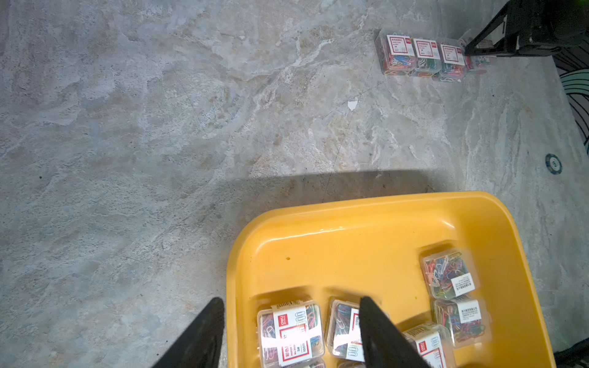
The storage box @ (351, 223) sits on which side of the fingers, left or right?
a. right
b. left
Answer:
a
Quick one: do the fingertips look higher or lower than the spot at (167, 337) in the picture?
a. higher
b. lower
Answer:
a
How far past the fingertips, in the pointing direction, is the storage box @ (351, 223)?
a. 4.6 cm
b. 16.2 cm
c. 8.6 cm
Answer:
b
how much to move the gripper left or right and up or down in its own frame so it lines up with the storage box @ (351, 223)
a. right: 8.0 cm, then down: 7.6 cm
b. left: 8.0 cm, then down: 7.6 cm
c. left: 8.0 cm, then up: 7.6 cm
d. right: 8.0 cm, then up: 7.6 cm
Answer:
a
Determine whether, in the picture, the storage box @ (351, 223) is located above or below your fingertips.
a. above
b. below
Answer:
a
